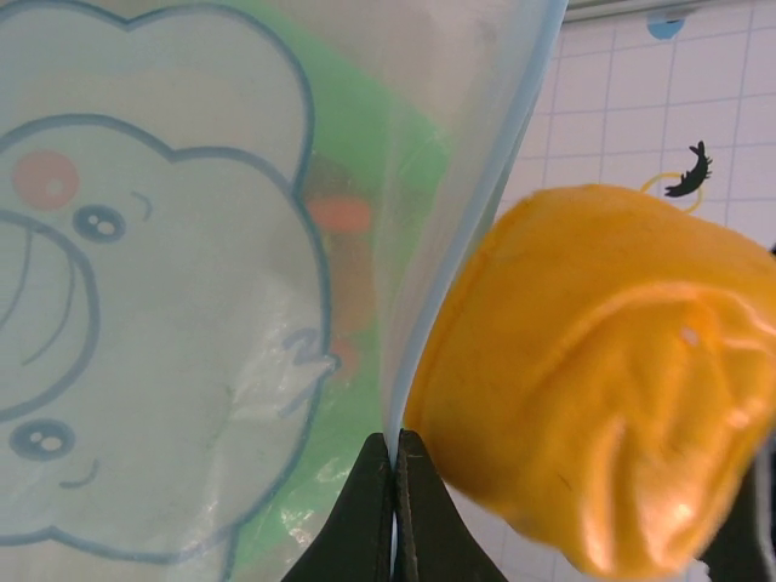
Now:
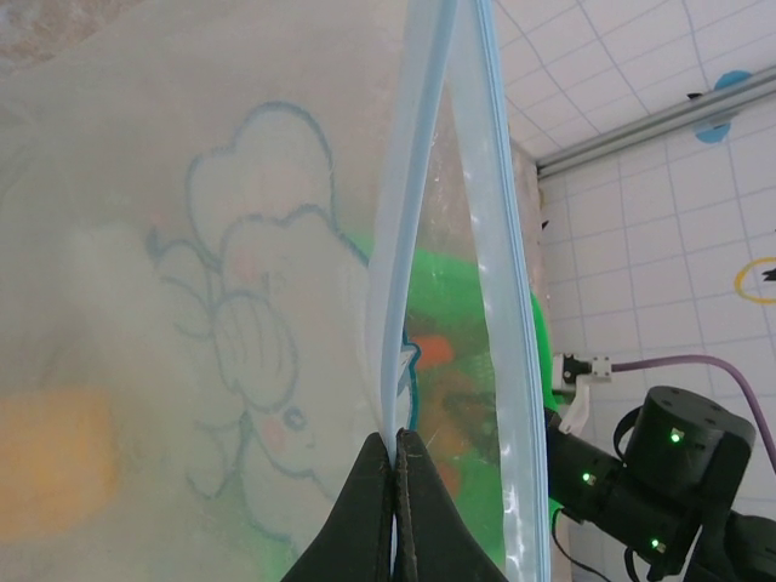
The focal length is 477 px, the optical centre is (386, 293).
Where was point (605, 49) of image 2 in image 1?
out of view
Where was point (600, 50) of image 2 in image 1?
out of view
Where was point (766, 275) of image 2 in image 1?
[668, 191]
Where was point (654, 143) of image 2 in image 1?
[604, 24]
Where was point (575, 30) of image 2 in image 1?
out of view
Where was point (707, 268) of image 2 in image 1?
[619, 173]
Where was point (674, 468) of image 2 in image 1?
moved
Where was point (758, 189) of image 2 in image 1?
[687, 101]
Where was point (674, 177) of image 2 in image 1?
[614, 69]
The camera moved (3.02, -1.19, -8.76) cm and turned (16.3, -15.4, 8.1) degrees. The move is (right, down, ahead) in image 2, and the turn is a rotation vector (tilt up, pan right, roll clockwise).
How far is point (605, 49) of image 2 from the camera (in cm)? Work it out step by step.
Same point in image 1: out of view, so can't triangulate
Depth ≈ 65.7 cm
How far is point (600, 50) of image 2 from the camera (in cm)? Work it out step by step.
Same point in image 1: out of view, so can't triangulate
Depth ≈ 66.0 cm
